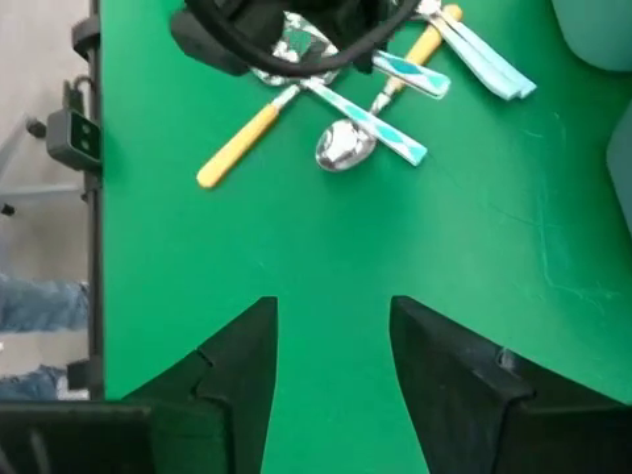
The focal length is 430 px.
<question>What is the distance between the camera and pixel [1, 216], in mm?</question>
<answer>Pixel [1, 216] sits about 1455 millimeters away.</answer>
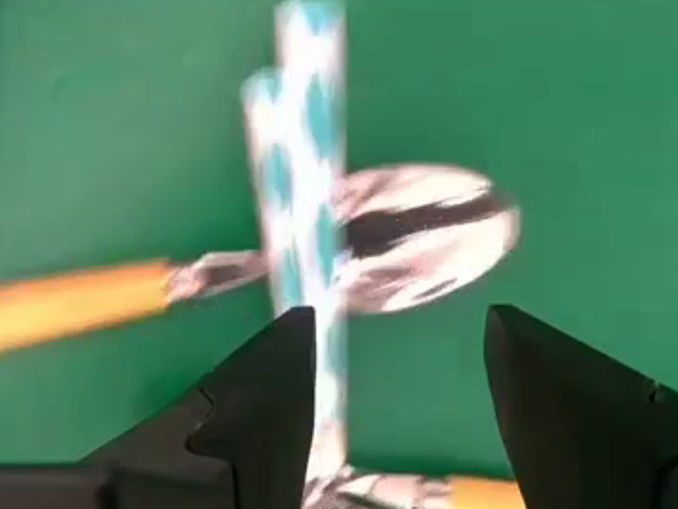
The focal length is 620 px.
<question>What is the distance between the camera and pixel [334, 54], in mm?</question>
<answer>Pixel [334, 54] sits about 181 millimeters away.</answer>
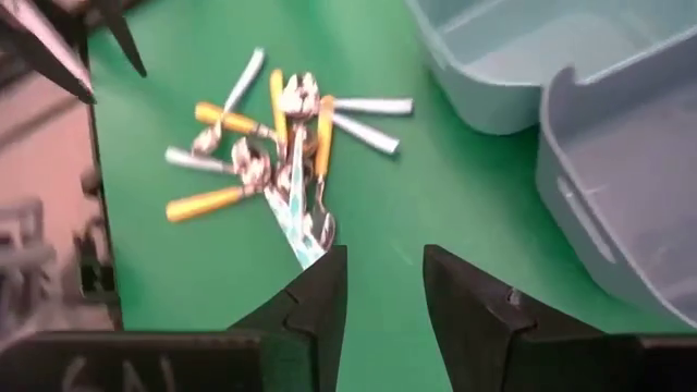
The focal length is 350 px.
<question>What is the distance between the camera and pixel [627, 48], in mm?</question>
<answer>Pixel [627, 48] sits about 326 millimeters away.</answer>
